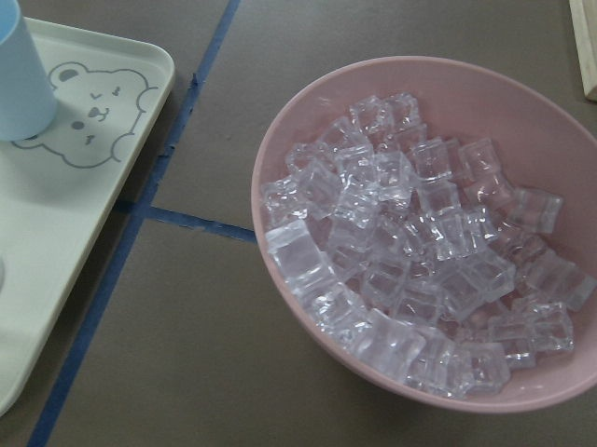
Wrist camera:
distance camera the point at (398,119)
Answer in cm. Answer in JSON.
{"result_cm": 27.7}
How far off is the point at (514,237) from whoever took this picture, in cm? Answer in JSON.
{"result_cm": 26.0}
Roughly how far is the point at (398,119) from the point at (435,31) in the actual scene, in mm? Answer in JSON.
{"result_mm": 201}
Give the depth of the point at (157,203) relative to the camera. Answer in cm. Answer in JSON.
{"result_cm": 31.1}
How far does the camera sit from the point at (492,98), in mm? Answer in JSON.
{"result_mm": 270}
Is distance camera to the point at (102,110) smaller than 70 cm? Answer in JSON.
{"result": true}
